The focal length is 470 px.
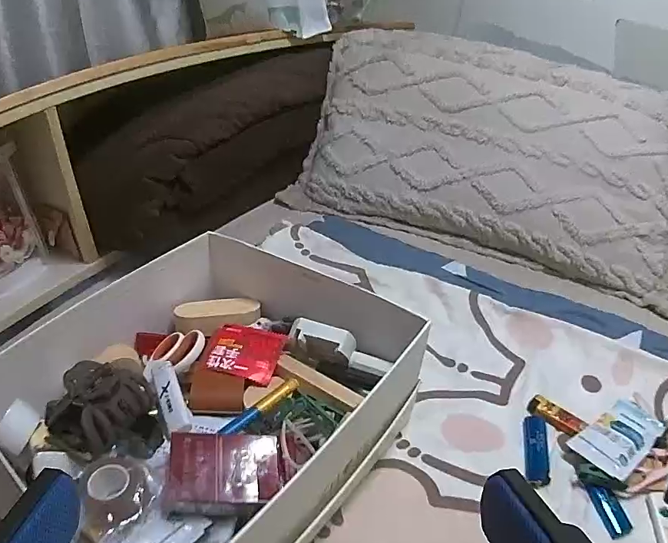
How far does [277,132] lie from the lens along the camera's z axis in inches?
30.83

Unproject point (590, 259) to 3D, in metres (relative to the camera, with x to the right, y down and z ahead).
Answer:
(0.376, -0.028, 0.625)

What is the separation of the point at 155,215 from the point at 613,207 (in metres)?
0.67

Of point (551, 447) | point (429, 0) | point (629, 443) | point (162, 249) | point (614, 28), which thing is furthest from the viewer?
point (429, 0)

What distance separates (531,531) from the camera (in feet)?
0.28

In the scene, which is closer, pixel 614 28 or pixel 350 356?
pixel 350 356

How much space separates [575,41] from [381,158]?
676mm

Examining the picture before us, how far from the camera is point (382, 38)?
2.668ft

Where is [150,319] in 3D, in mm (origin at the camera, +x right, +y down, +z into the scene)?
(-185, 46, 455)

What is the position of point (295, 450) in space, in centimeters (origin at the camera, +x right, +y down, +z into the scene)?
(-2.5, 12.2, 30.9)

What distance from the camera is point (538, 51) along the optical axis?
0.84 meters

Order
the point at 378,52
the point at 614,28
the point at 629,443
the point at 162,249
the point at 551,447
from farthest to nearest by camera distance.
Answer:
the point at 614,28 → the point at 378,52 → the point at 162,249 → the point at 551,447 → the point at 629,443

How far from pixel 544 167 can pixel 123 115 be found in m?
0.69

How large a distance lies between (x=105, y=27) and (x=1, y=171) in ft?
1.48

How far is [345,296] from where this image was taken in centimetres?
42.4

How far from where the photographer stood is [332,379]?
404mm

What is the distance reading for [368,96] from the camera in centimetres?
78.9

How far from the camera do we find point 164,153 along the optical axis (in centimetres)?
61.7

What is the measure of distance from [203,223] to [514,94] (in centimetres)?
54.4

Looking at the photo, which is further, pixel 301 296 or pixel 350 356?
pixel 301 296

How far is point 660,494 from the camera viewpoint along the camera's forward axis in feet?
1.02

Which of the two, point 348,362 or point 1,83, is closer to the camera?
point 348,362

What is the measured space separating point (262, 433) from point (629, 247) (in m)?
0.59
